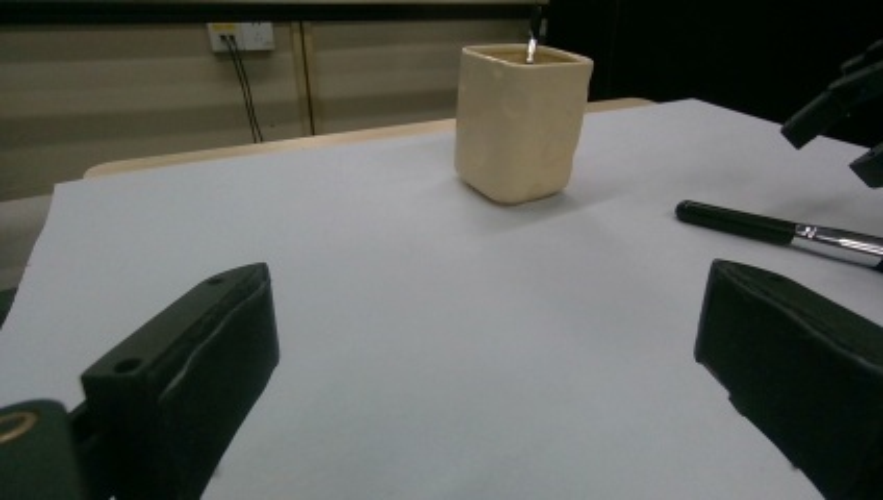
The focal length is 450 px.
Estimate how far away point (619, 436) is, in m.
0.190
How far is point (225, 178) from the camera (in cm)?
38.6
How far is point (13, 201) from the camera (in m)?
1.189
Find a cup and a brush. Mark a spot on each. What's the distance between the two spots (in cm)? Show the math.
Cup: at (521, 119), depth ≈ 31.9 cm
Brush: at (777, 228), depth ≈ 32.6 cm
Gap in the image plane ≈ 20.3 cm
Depth gap = 32.6 − 31.9 = 0.7 cm
Distance = √(gap in the image plane² + depth gap²) = √(20.3² + 0.7²) = 20.3 cm
